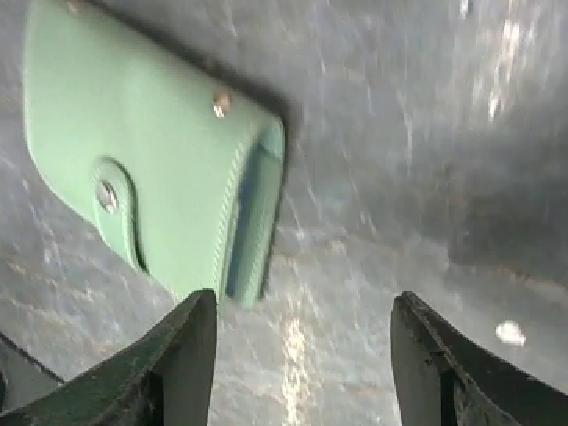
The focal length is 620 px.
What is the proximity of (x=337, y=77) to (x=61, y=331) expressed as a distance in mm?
229

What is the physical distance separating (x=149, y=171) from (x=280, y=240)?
0.155 ft

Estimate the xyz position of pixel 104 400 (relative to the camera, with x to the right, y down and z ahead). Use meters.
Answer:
(-0.025, 0.026, 0.085)

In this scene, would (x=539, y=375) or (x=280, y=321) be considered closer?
(x=539, y=375)

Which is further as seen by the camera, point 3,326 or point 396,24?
point 3,326

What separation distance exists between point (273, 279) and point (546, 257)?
90 mm

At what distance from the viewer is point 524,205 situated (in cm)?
13.6

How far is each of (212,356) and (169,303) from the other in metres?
0.108

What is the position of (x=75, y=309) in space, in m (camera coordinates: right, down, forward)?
(-0.101, 0.047, 0.300)

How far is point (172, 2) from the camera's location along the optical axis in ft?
0.606

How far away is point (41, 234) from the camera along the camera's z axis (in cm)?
29.4

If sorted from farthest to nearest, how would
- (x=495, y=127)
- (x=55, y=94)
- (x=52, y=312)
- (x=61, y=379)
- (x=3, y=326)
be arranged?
(x=3, y=326)
(x=61, y=379)
(x=52, y=312)
(x=55, y=94)
(x=495, y=127)

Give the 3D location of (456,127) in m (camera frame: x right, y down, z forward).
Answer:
(0.040, -0.020, 0.140)

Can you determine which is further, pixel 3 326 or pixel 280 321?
pixel 3 326

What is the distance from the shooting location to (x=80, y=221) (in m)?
0.266

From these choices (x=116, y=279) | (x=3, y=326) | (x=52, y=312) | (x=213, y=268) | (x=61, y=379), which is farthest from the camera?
(x=3, y=326)

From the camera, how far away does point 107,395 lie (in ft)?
0.284

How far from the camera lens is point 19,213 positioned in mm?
303

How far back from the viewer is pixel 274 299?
203 mm

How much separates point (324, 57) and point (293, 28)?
0.038 feet

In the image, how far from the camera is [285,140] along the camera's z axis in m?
0.175

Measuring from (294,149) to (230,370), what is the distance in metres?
0.101

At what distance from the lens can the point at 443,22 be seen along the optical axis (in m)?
0.134
